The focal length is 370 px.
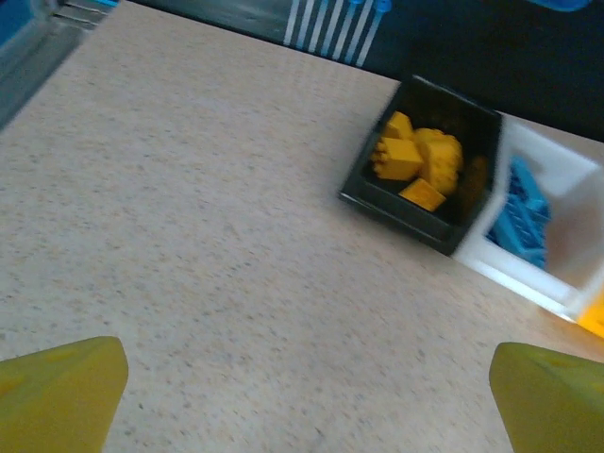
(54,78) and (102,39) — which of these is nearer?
(54,78)

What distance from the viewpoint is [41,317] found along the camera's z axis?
24.8cm

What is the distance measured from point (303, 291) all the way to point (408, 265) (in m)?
0.110

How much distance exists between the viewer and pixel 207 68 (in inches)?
17.64

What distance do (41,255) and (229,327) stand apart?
0.150 meters

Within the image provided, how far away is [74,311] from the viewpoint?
25.5 cm

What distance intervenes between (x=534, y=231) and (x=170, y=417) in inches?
13.85

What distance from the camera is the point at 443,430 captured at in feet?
0.891

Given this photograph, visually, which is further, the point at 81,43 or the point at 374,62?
the point at 374,62

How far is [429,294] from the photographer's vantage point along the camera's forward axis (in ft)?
1.111

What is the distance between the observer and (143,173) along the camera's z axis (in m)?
0.337

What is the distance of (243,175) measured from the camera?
1.196ft

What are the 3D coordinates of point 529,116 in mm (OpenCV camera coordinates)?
(368, -177, 588)

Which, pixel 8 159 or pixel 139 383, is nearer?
pixel 139 383

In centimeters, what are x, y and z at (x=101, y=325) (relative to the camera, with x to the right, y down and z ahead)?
(-14.0, 6.9, 25.5)

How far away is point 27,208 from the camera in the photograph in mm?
290

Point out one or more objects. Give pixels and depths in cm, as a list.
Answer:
- blue bricks (524, 212): 36.2 cm

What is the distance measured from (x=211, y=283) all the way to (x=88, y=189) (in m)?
0.138
